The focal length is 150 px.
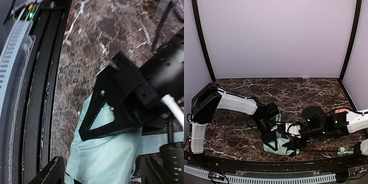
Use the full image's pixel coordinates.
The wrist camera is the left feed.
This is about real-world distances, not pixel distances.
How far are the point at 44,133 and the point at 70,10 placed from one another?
290 mm

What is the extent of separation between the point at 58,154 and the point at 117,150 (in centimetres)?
10.3

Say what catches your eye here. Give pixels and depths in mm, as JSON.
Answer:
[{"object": "mint-green folding umbrella", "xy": [102, 158], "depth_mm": 131}]

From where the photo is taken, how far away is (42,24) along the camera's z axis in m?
0.293

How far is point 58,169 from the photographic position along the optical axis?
3.29 inches

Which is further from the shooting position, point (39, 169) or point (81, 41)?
point (81, 41)

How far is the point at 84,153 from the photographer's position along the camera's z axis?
14.4cm

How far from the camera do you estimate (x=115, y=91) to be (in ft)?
0.423

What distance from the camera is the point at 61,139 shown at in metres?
0.203

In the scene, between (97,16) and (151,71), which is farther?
(97,16)

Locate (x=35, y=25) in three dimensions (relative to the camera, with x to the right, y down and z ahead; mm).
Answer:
(-131, -148, 289)

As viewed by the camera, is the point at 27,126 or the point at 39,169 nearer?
the point at 39,169

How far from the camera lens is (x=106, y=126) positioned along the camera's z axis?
0.440 ft

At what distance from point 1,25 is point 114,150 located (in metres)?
0.364

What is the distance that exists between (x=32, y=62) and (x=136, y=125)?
0.709ft

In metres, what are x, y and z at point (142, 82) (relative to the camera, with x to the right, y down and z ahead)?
(0.041, -0.008, 0.112)

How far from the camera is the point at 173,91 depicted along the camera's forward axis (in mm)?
121

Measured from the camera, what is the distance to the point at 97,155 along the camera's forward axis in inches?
5.33
